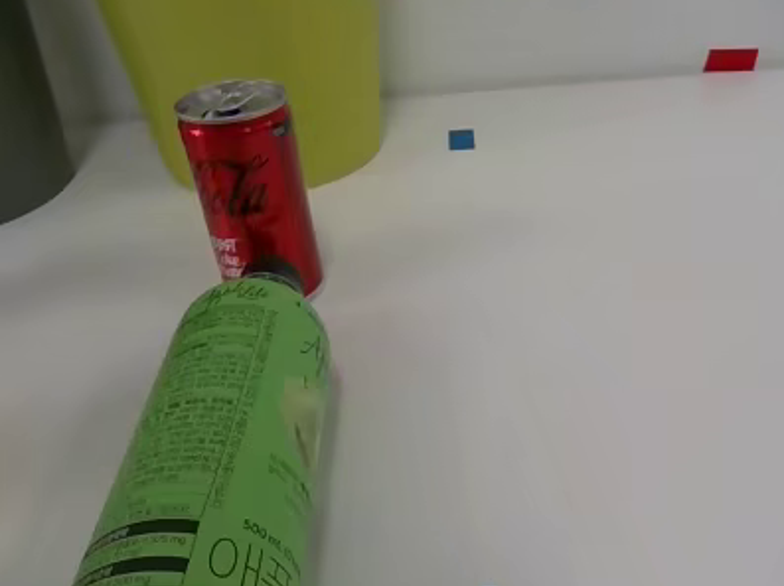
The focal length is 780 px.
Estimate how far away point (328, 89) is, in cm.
49.1
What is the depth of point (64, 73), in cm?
61.2
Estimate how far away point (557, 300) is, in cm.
40.2
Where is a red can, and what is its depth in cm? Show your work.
Position in the image: (245, 162)
Endpoints: (226, 80), (263, 260)
Size in pixels = √((263 − 226)² + (260 − 80)²) = 184 px
Real size ≈ 8.6 cm
Distance = focal length × real size ÷ size in pixels = 780 × 8.6 ÷ 184 = 36.5 cm
